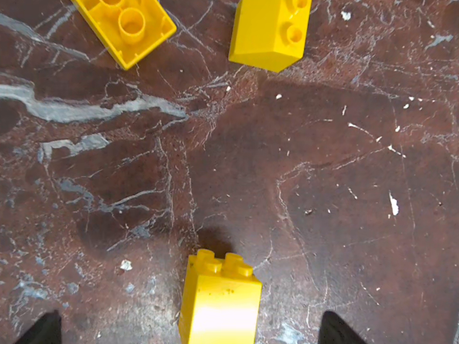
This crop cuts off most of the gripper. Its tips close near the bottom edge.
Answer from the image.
Q1. How far ahead, along the approach direction, is the short yellow lego at (274, 11) from the gripper fingers?
A1. The short yellow lego at (274, 11): 0.112m.

Q2. Gripper aimed at the short yellow lego at (274, 11), within 0.04m?
A2. No

